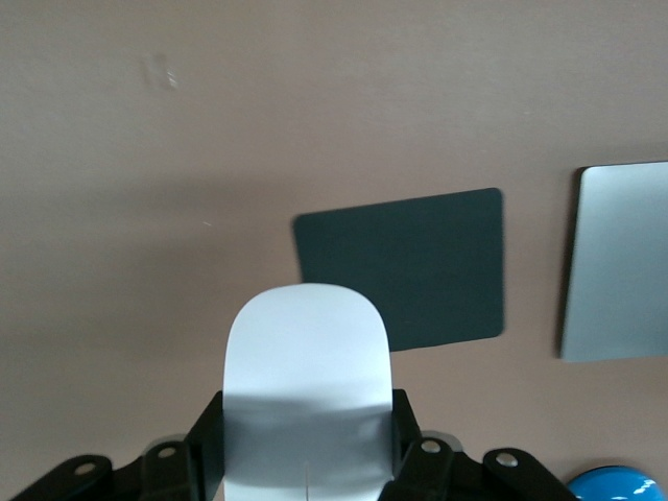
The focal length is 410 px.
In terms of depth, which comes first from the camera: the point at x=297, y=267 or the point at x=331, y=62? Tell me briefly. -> The point at x=331, y=62 is closest.
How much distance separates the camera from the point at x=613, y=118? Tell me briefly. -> It's about 36.8 centimeters away.
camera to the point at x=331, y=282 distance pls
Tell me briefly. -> It's roughly 40.7 centimeters from the lens.
